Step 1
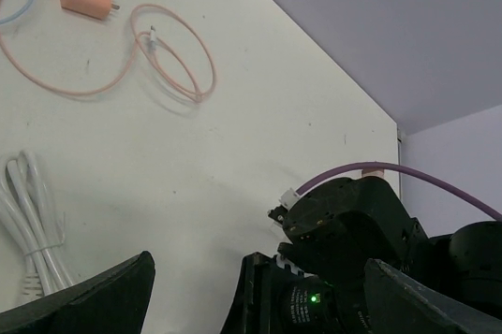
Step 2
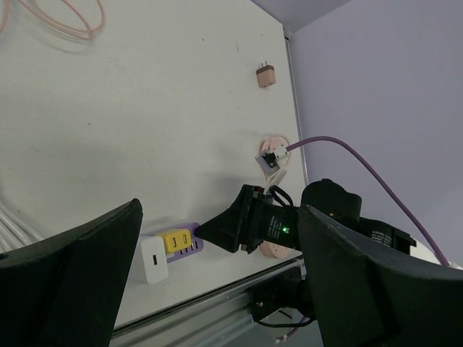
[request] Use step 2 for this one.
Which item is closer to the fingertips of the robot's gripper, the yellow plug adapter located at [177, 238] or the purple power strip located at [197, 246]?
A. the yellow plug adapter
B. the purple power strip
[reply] A
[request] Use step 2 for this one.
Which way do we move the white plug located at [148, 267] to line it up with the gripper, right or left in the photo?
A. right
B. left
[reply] A
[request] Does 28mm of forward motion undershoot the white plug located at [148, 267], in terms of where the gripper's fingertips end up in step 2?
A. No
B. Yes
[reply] B
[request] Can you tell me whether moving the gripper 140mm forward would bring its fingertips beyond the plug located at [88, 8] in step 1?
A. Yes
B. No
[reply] B
